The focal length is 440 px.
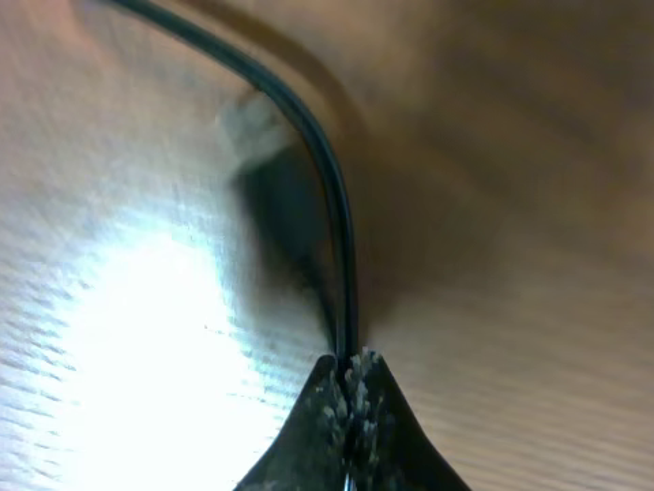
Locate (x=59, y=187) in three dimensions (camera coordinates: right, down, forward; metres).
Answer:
(-0.059, -0.013, 0.099)

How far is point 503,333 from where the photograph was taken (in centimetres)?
11.3

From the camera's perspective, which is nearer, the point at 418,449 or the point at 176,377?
the point at 418,449

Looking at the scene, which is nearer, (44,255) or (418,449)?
(418,449)

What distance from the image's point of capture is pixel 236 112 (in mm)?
98

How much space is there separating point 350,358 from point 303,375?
14mm

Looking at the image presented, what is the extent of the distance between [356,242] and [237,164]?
3.3 cm

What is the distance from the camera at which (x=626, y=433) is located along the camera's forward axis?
0.401 ft

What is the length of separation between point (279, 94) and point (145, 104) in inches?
1.15

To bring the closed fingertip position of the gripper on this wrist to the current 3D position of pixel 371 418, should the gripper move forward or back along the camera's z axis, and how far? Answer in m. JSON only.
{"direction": "back", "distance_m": 0.017}

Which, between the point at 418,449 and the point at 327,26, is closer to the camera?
the point at 418,449

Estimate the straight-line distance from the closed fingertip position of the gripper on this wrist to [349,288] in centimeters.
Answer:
2.8

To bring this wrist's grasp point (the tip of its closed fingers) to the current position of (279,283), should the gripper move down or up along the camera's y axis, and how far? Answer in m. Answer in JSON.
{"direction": "up", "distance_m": 0.025}

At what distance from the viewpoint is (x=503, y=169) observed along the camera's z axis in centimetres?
10.4

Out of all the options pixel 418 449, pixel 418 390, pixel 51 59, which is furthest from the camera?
pixel 418 390

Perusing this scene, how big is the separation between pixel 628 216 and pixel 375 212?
6.4cm

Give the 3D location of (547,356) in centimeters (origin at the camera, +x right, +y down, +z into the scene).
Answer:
(5.9, 3.0, 11.5)

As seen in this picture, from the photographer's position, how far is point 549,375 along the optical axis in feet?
0.383

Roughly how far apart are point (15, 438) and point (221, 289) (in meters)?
0.065

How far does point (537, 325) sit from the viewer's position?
0.113 meters

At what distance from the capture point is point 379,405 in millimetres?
76

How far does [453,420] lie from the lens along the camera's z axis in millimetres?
118

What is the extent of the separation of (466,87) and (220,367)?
89 mm

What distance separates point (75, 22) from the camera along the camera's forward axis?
0.092 metres

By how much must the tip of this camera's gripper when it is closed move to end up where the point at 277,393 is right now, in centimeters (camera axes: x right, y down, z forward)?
(-1.6, 0.3, 1.9)

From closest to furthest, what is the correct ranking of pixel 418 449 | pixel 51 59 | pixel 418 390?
pixel 418 449, pixel 51 59, pixel 418 390

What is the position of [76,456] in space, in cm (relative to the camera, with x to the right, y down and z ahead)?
(-6.4, 5.4, 11.5)
